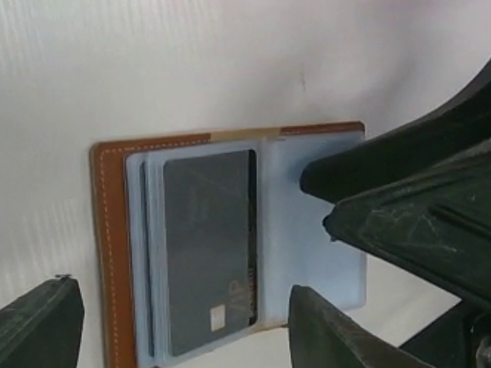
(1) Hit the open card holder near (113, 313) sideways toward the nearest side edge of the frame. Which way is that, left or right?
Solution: Left
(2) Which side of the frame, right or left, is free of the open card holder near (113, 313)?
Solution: Right
